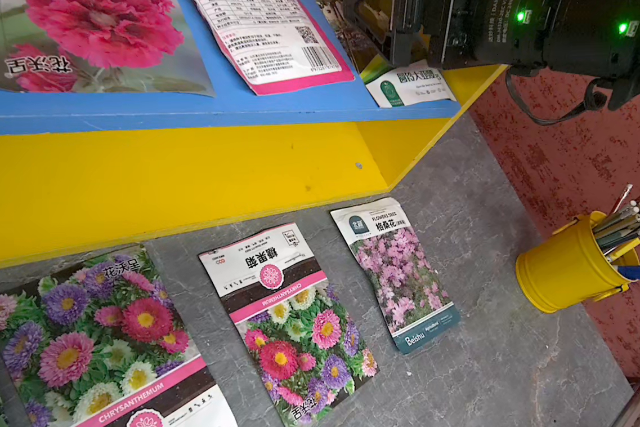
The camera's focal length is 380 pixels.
<question>The yellow bucket located at (565, 272) never gets reached by a sideways scan starting at the image centre if the scan goes which way, right or left?</question>
<answer>Left.</answer>
<question>If a grasp were aimed at the exact centre of this view, on which side of the gripper would the yellow bucket located at (565, 272) be, right or left?</question>
<answer>Right.</answer>
